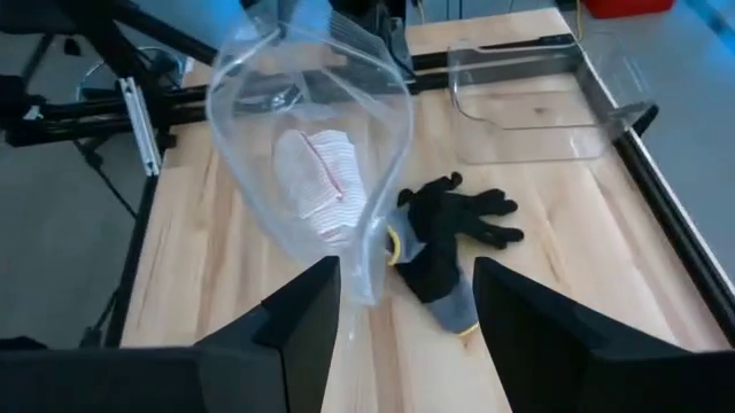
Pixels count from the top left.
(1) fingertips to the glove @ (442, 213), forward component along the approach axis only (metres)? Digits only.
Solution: 0.338
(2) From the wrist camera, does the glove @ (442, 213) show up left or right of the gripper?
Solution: right
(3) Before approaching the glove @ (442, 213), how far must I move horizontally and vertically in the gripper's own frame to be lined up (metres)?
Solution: 0.074 to the right, then 0.114 down
